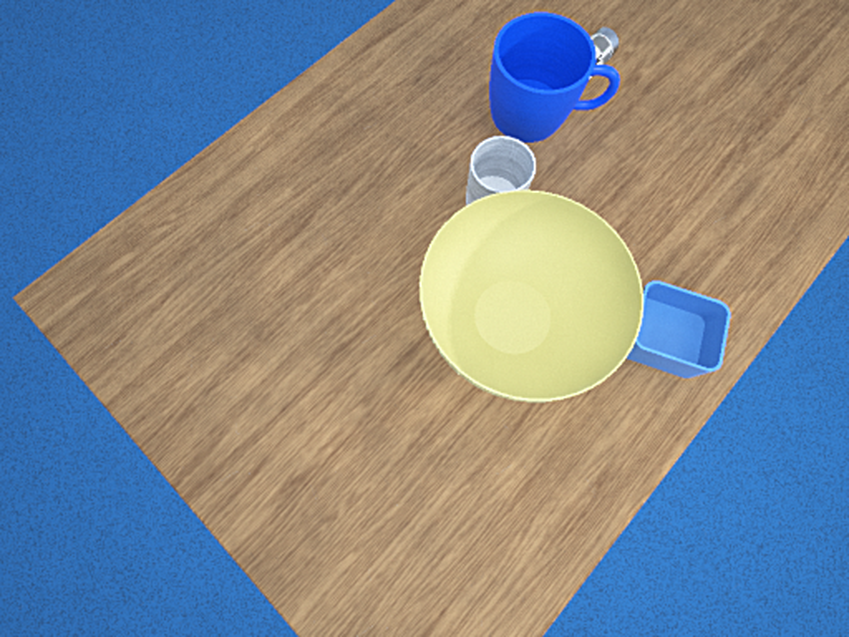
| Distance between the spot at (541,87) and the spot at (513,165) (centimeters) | 12.7 |
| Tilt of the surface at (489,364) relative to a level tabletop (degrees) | 38 |
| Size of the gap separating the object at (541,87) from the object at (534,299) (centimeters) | 10.4 |
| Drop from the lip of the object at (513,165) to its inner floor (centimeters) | 6.1 |
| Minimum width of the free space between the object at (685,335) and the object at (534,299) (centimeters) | 2.1 |
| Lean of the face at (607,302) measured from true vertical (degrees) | 32 |
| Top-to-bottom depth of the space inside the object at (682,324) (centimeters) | 3.6 |
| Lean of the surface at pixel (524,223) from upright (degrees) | 29 |
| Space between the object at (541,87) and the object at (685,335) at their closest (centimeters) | 19.0 |
